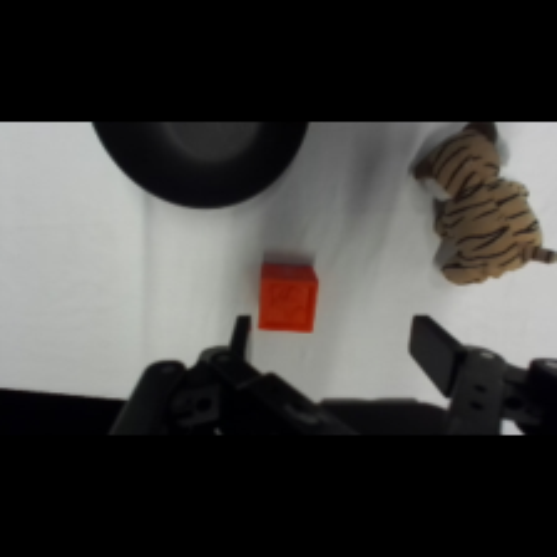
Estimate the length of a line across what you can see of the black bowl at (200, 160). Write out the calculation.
Physical size ≈ 13.8 cm
Edges: (118, 165), (287, 165)
Apparent size = 287 − 118 = 169 px
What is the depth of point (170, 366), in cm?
10.3
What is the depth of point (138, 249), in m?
0.33
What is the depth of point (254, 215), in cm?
31.8
